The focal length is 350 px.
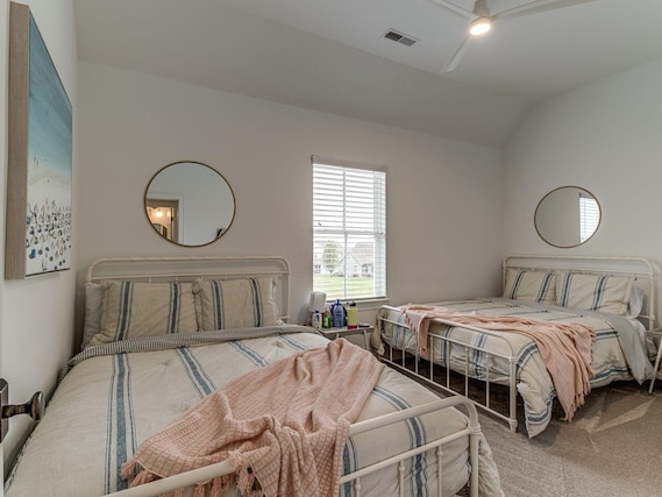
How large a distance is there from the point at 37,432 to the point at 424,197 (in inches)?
141

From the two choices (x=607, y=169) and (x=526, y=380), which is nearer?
(x=526, y=380)

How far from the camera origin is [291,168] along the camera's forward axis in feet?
10.3

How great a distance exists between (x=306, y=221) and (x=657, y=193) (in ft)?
10.4

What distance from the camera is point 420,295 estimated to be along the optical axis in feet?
12.5

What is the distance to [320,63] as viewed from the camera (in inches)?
115

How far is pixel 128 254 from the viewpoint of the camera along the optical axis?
2.55m

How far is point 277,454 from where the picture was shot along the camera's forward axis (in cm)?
99

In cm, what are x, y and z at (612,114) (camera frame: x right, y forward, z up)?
(277, 343, 132)

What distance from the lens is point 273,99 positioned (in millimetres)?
3052

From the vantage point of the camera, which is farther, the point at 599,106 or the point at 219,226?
the point at 599,106

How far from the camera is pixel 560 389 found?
85.2 inches

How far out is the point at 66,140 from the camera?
182 cm

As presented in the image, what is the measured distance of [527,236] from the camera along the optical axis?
414cm

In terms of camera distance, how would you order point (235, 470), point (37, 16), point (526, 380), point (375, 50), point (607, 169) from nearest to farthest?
point (235, 470), point (37, 16), point (526, 380), point (375, 50), point (607, 169)

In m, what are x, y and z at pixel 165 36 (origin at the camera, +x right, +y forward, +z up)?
(-1.16, 2.43, 1.48)

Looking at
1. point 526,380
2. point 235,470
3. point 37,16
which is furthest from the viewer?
point 526,380

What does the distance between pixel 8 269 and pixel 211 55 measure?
7.13 ft

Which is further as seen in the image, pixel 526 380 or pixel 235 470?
pixel 526 380

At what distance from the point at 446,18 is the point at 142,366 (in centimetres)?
297

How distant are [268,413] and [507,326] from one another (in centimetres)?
193

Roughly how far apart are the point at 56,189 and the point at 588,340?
132 inches

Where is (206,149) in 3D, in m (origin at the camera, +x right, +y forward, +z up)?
(-1.01, 2.81, 0.80)
